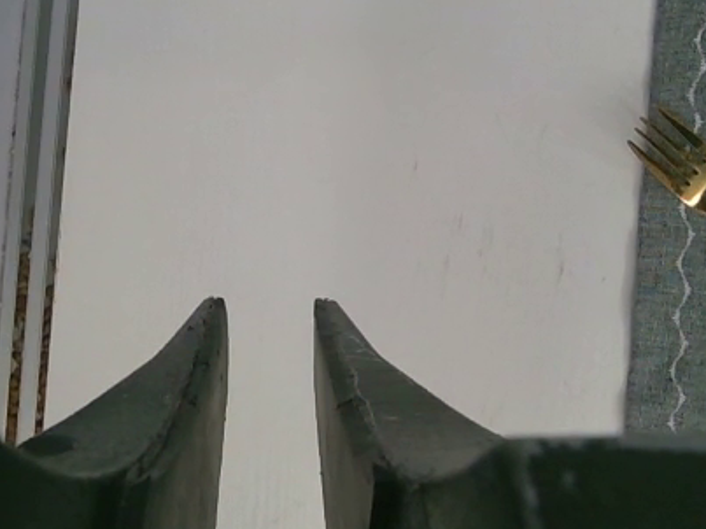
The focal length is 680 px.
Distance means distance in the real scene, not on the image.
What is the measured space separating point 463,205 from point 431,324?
0.056 m

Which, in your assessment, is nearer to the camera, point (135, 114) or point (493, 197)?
point (493, 197)

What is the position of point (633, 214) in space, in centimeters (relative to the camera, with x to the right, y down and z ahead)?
(11.8, -2.2, 30.2)

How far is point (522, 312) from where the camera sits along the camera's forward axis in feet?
1.021

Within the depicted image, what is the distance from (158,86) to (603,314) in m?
0.234

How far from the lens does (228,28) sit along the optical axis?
0.326 meters

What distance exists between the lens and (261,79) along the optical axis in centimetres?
32.5

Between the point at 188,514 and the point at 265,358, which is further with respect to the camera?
the point at 265,358

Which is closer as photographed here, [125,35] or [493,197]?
[493,197]

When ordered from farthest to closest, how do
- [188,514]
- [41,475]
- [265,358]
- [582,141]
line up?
[265,358]
[582,141]
[188,514]
[41,475]

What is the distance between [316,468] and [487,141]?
0.172m

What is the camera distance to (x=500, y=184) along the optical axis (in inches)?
12.22

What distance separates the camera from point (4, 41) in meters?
0.364

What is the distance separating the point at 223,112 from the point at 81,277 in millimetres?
114

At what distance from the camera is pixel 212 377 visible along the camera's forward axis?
0.352 feet

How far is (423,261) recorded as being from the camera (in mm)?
317

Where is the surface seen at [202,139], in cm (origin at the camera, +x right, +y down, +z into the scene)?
(-7.5, -6.2, 33.1)

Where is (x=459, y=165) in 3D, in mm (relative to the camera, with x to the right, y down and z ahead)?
(47, -45, 312)

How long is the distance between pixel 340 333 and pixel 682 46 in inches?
9.68

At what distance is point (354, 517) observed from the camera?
0.073m

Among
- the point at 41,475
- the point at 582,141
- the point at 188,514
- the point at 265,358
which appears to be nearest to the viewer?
the point at 41,475

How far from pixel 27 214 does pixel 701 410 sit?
0.354m

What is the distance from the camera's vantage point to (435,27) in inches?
12.25
